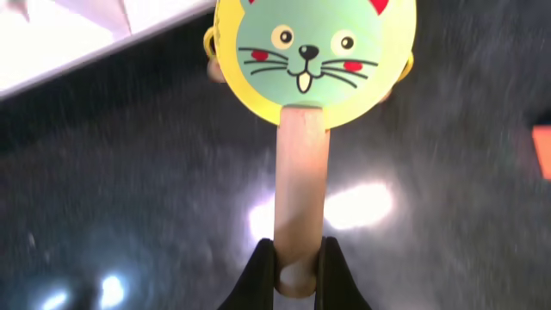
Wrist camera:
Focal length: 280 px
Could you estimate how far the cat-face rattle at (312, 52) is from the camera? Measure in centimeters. 6.9
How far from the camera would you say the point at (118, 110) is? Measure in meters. 0.278
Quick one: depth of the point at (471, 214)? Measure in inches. 10.9
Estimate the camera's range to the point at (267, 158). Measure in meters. 0.279
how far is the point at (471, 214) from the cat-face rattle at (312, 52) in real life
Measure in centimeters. 29.3
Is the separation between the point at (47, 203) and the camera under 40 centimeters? Yes
